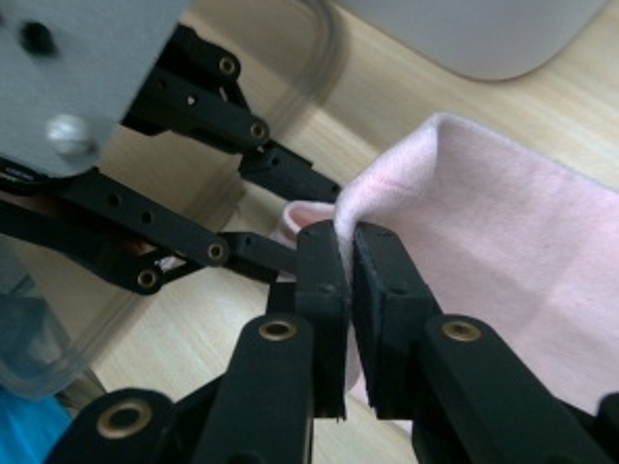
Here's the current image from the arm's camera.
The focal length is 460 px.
Tell me which of pixel 151,113 and pixel 51,356 is more distant from the lens.
pixel 51,356

When you look at this picture and think about how far things are from the camera, which would you say is nearer, pixel 440,356 or pixel 185,291?
pixel 440,356

i need the depth for pixel 126,379
[mm] Number only.
197

So how far away from us is pixel 5,366 in this picture, in mm? Number only.
211

What depth would a depth sensor at the camera report for pixel 615,176, in mm? Number only.
159

What is the distance between pixel 51,356 and pixel 615,176, measured point to point, in mm? Number only.
245

